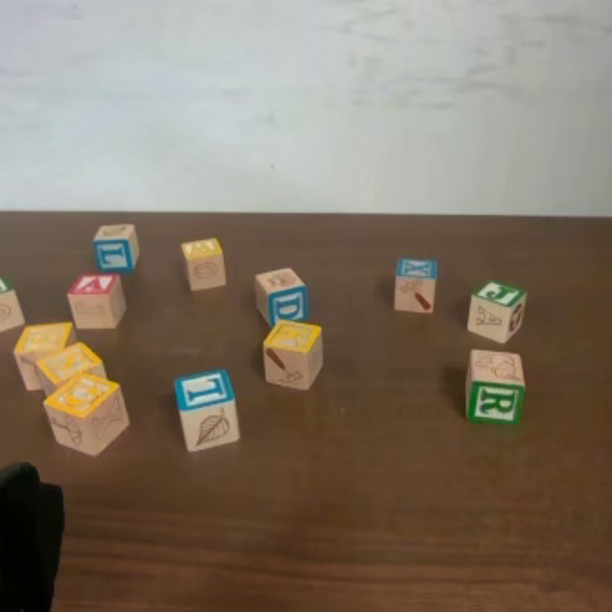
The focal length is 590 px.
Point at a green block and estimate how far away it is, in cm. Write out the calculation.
Position in the image: (495, 398)
Endpoints: (469, 400), (521, 406)
Size in pixels = √((521 − 469)² + (406 − 400)²) = 52 px
Real size ≈ 3.0 cm
Distance from the camera = focal length × real size ÷ size in pixels = 590 × 3.0 ÷ 52 = 34.0 cm
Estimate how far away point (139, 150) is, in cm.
60.4
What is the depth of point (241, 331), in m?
0.437
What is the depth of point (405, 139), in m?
0.589
